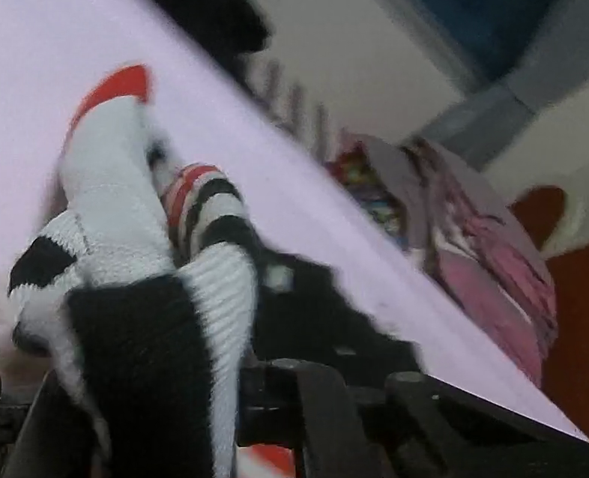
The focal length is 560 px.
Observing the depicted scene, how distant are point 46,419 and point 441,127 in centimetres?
191.8

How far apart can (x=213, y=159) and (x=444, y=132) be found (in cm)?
164.0

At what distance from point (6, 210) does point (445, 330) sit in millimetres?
401

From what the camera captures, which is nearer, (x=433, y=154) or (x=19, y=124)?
(x=19, y=124)

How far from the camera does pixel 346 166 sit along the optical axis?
1.48 meters

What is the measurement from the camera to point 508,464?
0.07 m

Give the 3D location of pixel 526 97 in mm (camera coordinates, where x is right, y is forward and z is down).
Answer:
(809, 1767, -463)

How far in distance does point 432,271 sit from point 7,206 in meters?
0.91

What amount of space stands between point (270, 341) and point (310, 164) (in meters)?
0.23

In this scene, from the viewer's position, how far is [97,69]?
31.2 cm

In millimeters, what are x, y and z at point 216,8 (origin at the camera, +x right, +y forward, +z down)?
(-154, 1121, -492)

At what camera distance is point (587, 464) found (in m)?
0.07

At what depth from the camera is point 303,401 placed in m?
0.09

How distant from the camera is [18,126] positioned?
0.23m

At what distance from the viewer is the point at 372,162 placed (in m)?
1.35

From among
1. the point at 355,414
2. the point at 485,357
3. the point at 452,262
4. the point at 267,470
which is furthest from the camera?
the point at 452,262

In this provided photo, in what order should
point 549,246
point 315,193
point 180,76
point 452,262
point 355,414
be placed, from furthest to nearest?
point 549,246
point 452,262
point 315,193
point 180,76
point 355,414

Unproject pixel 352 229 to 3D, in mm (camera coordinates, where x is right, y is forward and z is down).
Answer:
(48, 462, -7)

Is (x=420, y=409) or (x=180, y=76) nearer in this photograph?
(x=420, y=409)

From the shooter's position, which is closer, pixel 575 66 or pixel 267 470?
pixel 267 470

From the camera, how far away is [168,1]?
3.291 feet

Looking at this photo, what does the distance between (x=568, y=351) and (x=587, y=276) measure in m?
0.24

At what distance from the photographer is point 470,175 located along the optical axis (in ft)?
4.29
